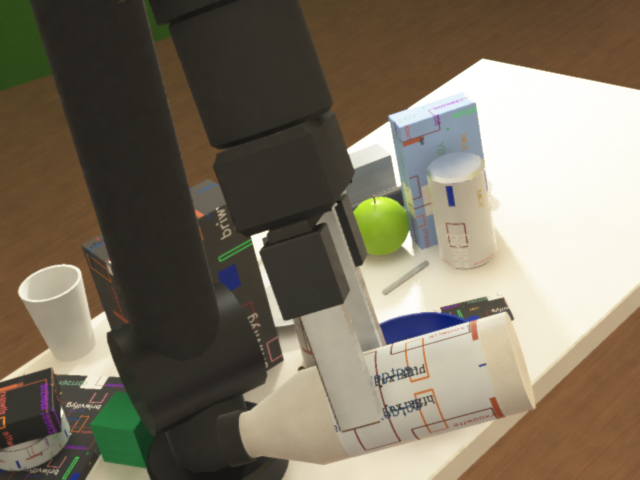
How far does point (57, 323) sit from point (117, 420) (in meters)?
0.20

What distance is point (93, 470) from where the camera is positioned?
1229 mm

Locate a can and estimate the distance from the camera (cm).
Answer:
(462, 210), 135.4 cm

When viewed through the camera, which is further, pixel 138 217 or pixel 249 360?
pixel 249 360

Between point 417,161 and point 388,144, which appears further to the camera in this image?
point 388,144

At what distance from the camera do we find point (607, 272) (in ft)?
4.41

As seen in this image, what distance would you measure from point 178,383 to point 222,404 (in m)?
0.06

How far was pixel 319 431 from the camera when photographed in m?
0.65

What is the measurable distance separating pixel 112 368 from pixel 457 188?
436 mm

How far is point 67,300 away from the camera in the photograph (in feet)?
4.44

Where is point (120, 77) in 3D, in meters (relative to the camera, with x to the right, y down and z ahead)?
(-0.146, -0.119, 0.891)

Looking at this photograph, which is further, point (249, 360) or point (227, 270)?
point (227, 270)

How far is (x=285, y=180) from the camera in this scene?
0.61 meters

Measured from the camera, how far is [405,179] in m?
1.42

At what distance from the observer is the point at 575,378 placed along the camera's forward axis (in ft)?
8.66

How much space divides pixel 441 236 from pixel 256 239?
0.888 feet

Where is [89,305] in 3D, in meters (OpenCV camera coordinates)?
(-0.620, 0.176, 3.275)

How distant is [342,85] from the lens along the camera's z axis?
4.14 meters
